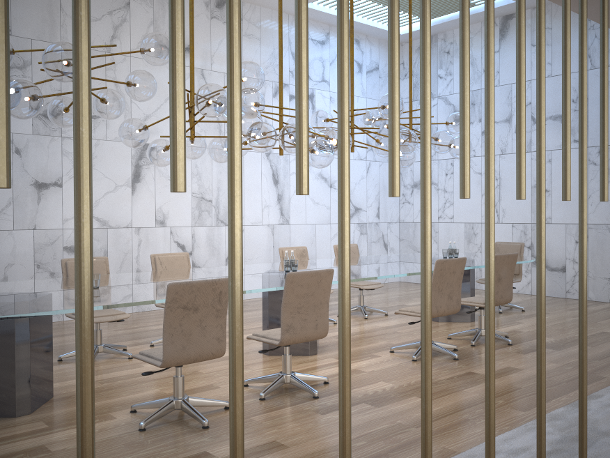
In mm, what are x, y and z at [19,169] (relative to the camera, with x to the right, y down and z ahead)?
(-3701, -778, 8063)

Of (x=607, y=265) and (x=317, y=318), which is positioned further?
(x=607, y=265)

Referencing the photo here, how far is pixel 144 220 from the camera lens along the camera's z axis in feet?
30.2

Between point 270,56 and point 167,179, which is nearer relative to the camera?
point 167,179

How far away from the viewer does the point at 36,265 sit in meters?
8.22

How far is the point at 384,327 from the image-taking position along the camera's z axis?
7811 mm

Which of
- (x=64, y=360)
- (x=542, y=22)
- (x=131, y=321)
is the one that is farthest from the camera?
(x=131, y=321)

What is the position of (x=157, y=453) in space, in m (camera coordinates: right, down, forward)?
(-0.89, 1.35, 3.75)

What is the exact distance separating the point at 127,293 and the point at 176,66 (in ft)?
13.4

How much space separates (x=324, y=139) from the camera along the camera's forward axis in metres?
6.23

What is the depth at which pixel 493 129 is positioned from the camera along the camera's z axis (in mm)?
1430

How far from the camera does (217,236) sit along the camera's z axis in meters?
10.1

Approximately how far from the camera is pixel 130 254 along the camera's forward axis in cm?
909

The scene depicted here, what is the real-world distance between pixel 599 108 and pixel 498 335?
5.05 metres

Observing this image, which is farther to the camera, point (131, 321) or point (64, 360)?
point (131, 321)

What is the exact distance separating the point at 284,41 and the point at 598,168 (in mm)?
5699

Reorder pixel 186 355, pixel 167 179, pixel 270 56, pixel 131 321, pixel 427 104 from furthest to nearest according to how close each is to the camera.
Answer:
pixel 270 56 → pixel 167 179 → pixel 131 321 → pixel 186 355 → pixel 427 104

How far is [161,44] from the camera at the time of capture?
515 cm

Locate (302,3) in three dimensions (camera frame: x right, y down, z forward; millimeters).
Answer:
(-4, -382, 1044)

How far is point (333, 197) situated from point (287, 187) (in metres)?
1.15

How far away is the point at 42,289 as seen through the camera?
16.6ft

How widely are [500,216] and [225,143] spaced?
659 centimetres

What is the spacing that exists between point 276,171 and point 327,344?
470 centimetres
